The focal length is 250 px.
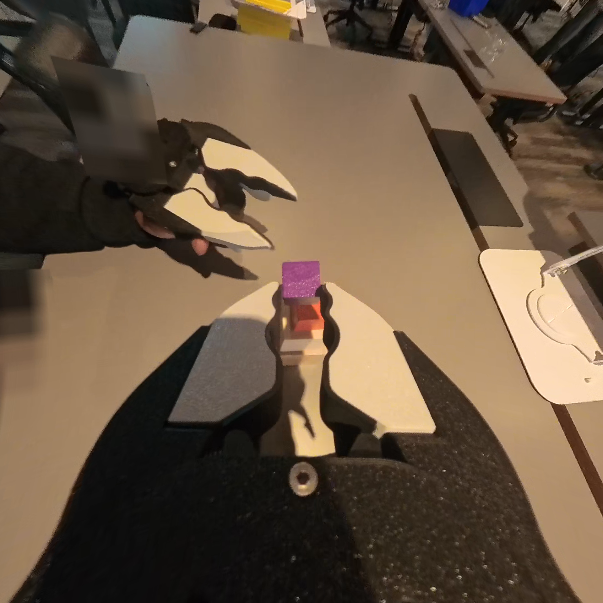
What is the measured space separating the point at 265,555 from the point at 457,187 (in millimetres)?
569

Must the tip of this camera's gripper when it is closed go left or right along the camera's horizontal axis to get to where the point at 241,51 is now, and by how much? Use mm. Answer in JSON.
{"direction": "left", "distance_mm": 124}

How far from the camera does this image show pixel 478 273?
37.9cm

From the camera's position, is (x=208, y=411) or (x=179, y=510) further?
(x=208, y=411)

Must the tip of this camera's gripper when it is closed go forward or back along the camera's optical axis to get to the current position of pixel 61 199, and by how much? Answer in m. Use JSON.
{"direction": "forward", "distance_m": 0.113}

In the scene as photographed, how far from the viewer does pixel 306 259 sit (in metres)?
0.34

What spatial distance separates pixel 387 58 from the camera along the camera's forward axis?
2.046 feet

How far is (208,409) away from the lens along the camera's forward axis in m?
0.07

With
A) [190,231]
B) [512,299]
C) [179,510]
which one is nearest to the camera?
[179,510]

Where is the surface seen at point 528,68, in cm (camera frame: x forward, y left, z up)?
(200.9, -180.0, 184.9)

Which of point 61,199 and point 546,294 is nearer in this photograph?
point 61,199

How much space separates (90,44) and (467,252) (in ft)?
1.51

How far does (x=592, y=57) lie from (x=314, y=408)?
3431mm

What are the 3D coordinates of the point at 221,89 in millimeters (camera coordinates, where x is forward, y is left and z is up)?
(463, 147, 389)

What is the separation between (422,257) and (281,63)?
0.52 meters

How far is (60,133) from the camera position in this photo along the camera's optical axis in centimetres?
169.4

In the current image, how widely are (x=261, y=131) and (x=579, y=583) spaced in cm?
67.4

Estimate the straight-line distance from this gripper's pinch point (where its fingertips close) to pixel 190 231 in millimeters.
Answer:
121

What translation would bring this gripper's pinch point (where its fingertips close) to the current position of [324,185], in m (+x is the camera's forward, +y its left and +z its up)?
(0.261, -0.038, 0.175)

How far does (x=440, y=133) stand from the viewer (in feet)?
1.71

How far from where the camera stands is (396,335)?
0.09m

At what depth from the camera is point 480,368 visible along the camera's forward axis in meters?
0.31

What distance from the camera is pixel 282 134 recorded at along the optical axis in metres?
0.44

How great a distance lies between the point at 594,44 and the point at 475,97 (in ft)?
2.96

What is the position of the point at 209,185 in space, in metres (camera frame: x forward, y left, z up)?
(0.244, 0.089, 0.112)

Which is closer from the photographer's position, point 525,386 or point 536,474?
point 536,474

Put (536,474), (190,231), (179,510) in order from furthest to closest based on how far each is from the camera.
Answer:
1. (536,474)
2. (190,231)
3. (179,510)
